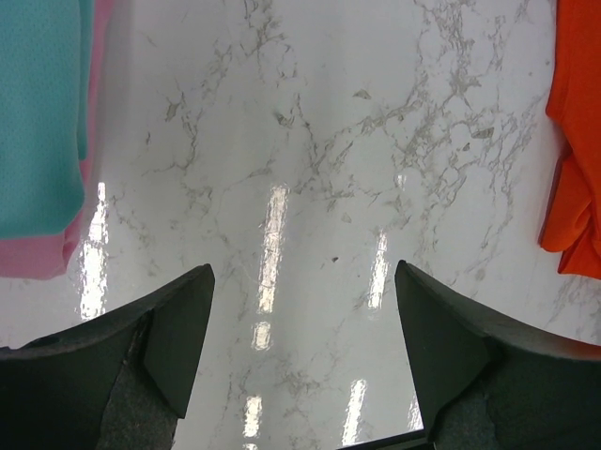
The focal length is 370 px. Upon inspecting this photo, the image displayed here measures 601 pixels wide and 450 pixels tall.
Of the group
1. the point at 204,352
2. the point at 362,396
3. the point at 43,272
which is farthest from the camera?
the point at 362,396

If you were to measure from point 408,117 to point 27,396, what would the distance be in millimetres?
283

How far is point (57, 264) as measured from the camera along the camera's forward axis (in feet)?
0.54

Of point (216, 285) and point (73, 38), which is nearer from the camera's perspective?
point (73, 38)

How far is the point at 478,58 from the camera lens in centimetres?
29.9

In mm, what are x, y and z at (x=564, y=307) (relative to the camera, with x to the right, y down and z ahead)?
(303, 94, 426)

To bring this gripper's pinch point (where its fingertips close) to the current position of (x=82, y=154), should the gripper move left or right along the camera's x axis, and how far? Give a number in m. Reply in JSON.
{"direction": "left", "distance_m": 0.087}

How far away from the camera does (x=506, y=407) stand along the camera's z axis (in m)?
0.07

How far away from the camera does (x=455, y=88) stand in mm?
297

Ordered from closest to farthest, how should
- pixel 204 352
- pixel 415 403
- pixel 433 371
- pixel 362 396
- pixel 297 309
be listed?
pixel 433 371
pixel 204 352
pixel 297 309
pixel 362 396
pixel 415 403

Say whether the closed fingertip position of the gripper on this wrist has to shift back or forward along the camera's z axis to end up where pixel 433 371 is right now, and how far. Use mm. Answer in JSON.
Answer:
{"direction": "back", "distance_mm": 44}

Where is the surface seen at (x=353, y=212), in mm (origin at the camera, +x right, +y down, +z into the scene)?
(37, -11, 285)

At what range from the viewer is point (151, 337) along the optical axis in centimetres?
9.1

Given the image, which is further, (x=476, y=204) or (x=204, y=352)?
(x=476, y=204)

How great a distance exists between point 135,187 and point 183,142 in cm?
4.0

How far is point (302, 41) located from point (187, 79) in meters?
0.08

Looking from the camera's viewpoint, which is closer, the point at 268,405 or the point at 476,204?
the point at 268,405

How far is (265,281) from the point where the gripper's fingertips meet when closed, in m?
0.13

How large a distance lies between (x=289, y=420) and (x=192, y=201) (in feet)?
0.66

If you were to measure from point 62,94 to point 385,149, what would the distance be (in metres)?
0.22

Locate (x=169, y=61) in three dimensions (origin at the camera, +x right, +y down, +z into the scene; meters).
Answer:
(-0.080, -0.097, 0.214)

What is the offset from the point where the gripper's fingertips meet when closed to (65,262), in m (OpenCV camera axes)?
(-0.117, -0.001, 0.030)

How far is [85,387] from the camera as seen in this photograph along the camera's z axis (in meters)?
0.07

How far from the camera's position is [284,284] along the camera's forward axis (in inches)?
10.88

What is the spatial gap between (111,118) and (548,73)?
364mm

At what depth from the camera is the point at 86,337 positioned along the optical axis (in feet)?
0.25

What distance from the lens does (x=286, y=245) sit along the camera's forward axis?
270mm
